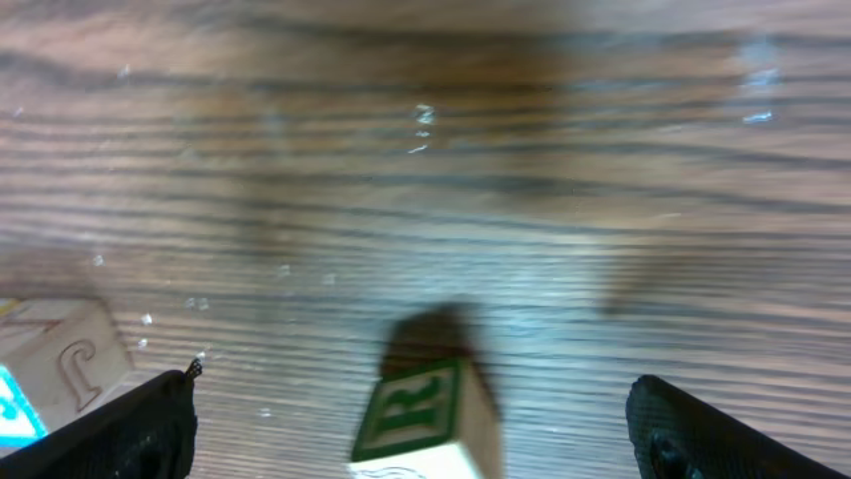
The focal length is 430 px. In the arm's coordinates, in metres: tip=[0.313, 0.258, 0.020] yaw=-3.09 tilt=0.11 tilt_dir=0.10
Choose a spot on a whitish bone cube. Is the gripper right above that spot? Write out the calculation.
Whitish bone cube: pixel (430, 438)
Where the gripper would land: (432, 324)
Error right in the picture ≈ 0.002 m
Error up in the picture ≈ -0.013 m
Picture right, in the arm's axes = (cos(yaw), sin(yaw)) = (cos(-3.09), sin(-3.09)) = (-0.999, -0.052)
Picture up, in the arm's axes = (-sin(yaw), cos(yaw)) = (0.052, -0.999)
Move = error right * picture right + error up * picture up = 0.002 * (-0.999, -0.052) + (-0.013) * (0.052, -0.999) = (-0.003, 0.013) m
Target = tip + move = (0.313, 0.258) + (-0.003, 0.013) = (0.310, 0.271) m
Distance to move = sqrt((-0.003)^2 + 0.013^2) = 0.013 m
Lined up (within 0.02 m)? 0.013 < 0.02, so yes
